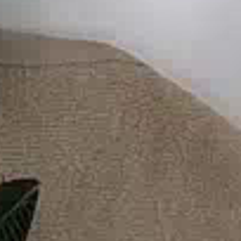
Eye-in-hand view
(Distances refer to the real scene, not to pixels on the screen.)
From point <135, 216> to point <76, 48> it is 0.09 m.
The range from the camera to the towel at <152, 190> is 0.28 m.
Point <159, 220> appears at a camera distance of 0.28 m.
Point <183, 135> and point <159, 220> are 0.05 m apart.
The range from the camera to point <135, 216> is 0.27 m.
